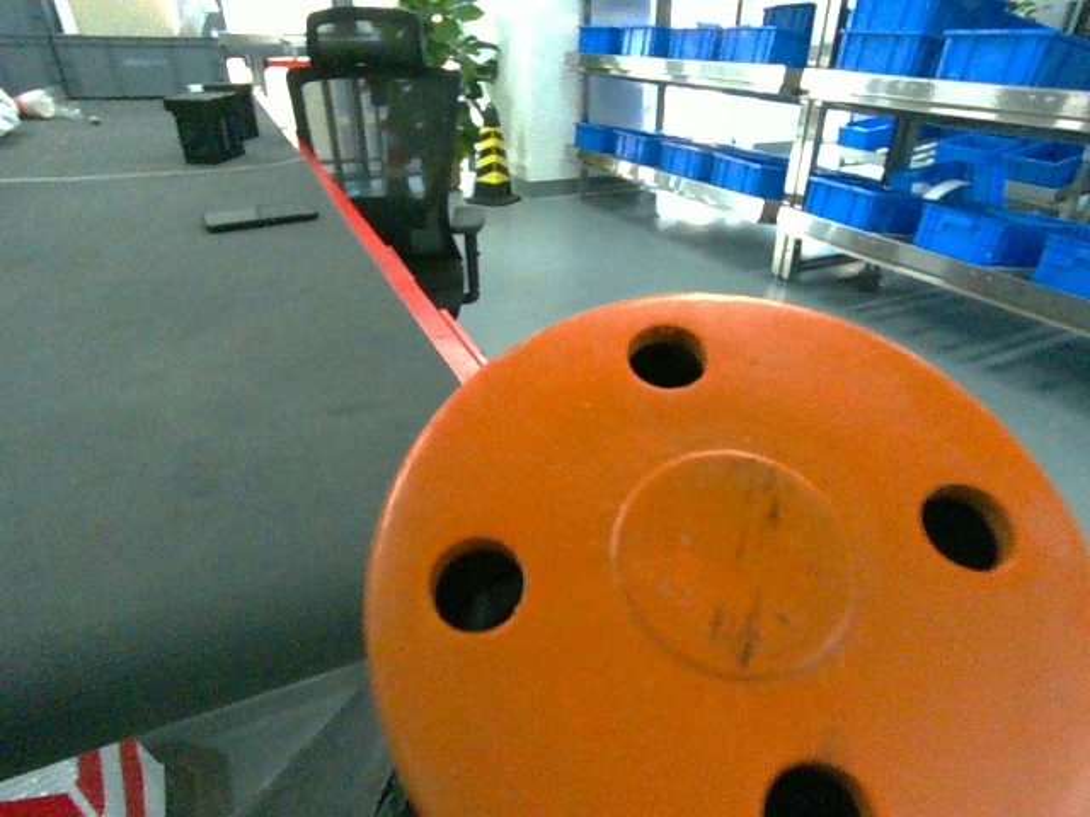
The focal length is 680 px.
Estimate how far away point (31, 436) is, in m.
0.537
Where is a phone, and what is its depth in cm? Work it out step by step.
Pixel: (275, 213)
Edge pixels: (204, 224), (312, 209)
Apparent span = √((312 − 204)² + (224 − 209)²) = 109 px
Real span ≈ 16.6 cm
Distance = focal length × real span / apparent span = 680 × 16.6 / 109 = 103.6 cm
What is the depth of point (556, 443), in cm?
8.0
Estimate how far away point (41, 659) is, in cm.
36.7
